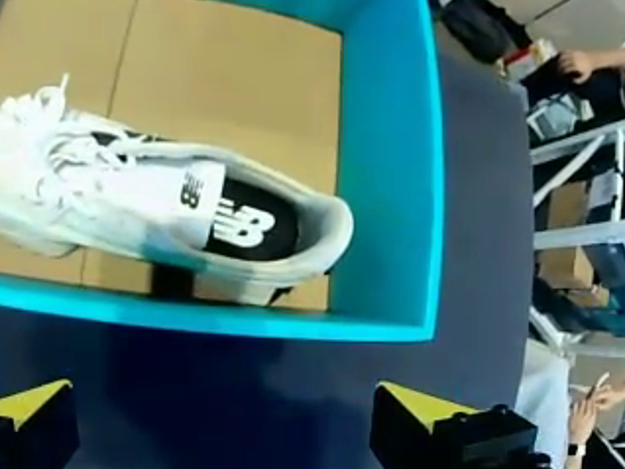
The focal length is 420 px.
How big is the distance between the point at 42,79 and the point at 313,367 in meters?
0.350

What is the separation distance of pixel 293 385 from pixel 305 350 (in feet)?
0.110

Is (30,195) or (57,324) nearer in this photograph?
(30,195)

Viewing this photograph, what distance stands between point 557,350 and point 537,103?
1090 mm

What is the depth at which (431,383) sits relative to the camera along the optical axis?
0.417 metres

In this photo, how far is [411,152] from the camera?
28.4 cm

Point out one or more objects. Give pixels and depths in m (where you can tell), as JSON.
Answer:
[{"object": "white shoe", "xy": [142, 199], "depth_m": 0.217}, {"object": "smooth teal cardboard box", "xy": [120, 291]}]

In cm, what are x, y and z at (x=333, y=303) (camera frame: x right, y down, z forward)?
(1.9, 5.9, 35.7)

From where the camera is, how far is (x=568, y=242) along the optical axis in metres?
1.019

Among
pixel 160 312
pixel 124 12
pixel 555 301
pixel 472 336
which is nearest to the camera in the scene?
pixel 160 312

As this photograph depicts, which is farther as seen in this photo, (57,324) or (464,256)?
(464,256)

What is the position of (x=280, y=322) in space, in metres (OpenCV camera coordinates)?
(-0.016, 0.044, 0.204)

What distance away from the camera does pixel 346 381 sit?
37.3 cm

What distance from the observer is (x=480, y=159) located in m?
0.483

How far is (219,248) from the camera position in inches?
11.17

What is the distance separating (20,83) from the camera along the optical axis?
26.8 centimetres

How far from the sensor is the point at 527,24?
1731mm

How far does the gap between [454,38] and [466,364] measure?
5.495 ft
